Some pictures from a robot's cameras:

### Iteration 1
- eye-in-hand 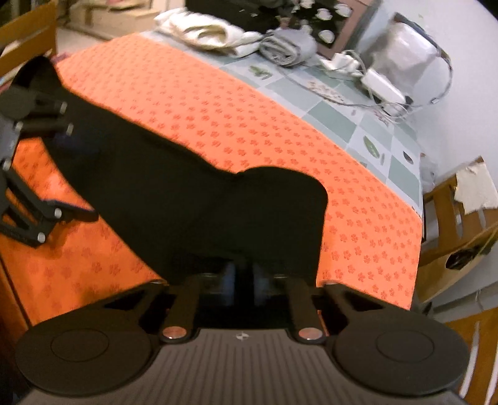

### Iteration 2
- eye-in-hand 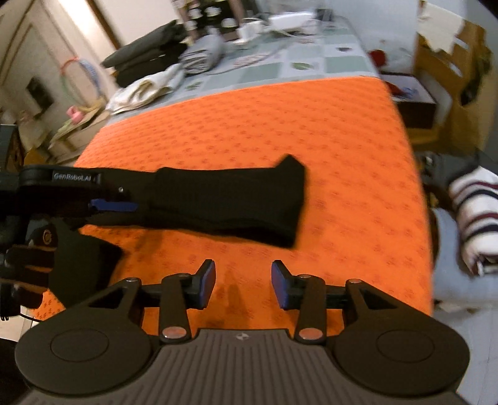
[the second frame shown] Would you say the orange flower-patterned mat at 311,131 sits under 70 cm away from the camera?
yes

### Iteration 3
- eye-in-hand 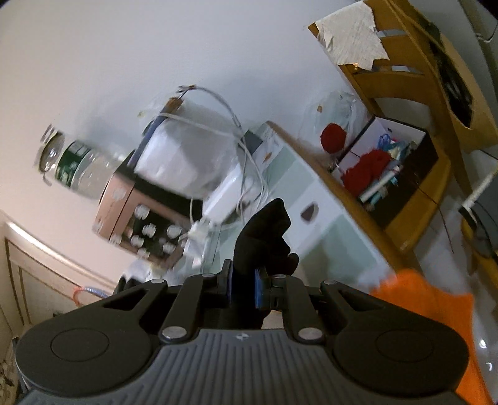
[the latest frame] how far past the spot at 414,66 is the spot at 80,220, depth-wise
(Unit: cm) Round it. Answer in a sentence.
How much farther the spot at 80,220 is than the spot at 414,66 from the camera: 56 cm.
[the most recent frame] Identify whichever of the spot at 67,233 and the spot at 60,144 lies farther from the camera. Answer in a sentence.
When the spot at 67,233 and the spot at 60,144 are compared by camera distance, the farther is the spot at 67,233.
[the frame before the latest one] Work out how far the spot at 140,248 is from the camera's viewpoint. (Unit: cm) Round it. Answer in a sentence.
Looking through the camera, the spot at 140,248 is about 27 cm away.
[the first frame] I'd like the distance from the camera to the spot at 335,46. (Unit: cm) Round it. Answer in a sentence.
The spot at 335,46 sits 61 cm from the camera.
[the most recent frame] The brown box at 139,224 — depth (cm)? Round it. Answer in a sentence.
Relative to the camera, the brown box at 139,224 sits at a depth of 72 cm.
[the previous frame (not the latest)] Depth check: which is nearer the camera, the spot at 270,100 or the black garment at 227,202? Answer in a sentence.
The nearer to the camera, of the spot at 270,100 and the black garment at 227,202, is the black garment at 227,202.
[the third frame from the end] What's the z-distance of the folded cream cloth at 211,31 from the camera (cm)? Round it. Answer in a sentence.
Relative to the camera, the folded cream cloth at 211,31 sits at a depth of 39 cm.
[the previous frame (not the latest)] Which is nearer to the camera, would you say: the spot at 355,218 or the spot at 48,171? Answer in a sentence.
The spot at 355,218 and the spot at 48,171 differ in depth, and the closer of them is the spot at 48,171.
